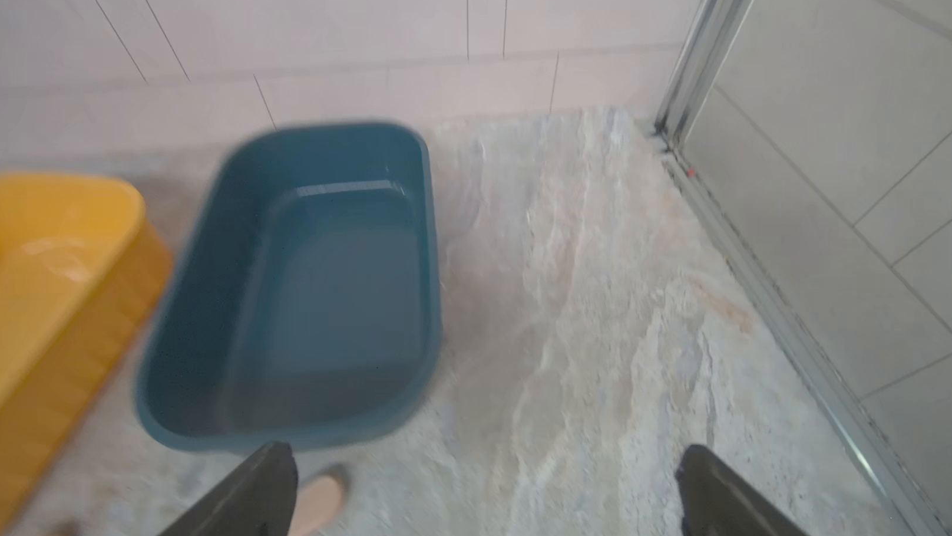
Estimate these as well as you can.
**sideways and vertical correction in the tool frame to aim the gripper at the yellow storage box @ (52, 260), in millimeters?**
left 356, down 77

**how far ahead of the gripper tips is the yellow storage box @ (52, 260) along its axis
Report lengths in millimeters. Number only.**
216

